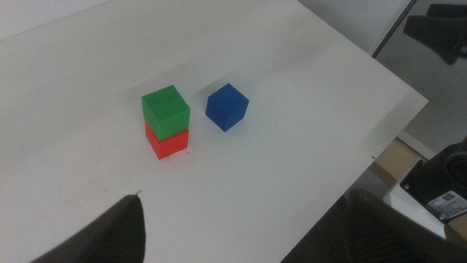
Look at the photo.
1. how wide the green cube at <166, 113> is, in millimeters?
65
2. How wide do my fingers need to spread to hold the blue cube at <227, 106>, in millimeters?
67
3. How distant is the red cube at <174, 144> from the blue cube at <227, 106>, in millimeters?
103
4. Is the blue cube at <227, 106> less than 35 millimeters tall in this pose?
no
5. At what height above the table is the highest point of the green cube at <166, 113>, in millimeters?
105
